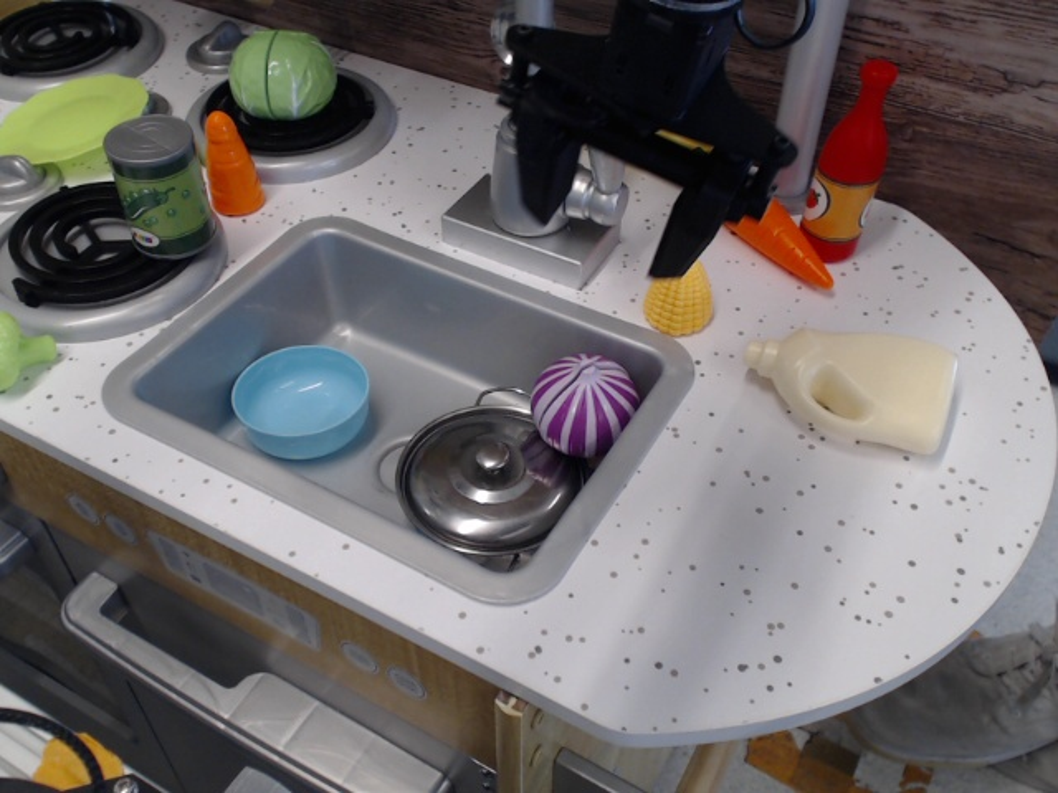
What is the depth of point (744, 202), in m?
0.331
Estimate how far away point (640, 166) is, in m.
0.341
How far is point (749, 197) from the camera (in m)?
0.328
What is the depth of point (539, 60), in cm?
32.6
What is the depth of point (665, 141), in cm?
33.7
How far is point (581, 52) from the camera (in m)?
0.329
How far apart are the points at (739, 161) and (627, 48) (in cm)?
5.4
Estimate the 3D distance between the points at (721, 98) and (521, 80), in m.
0.068
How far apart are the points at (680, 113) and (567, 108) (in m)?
0.045
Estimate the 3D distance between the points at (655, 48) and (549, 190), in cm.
8.1
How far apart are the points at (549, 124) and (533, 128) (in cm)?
0.7
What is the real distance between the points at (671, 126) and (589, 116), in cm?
3.6
